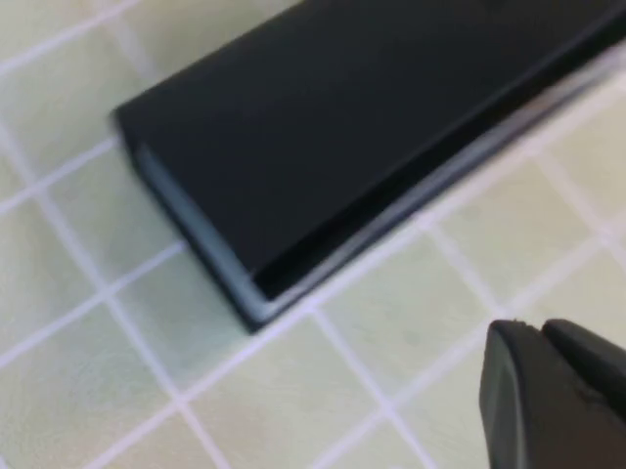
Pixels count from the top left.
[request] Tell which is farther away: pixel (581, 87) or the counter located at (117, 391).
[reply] Pixel (581, 87)
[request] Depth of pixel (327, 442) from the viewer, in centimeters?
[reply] 17.3 centimeters
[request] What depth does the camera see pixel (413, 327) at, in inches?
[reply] 7.2 inches
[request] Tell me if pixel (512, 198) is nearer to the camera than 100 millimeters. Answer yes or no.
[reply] No
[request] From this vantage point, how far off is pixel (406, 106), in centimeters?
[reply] 15.6 centimeters
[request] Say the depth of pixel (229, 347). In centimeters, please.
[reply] 17.7 centimeters
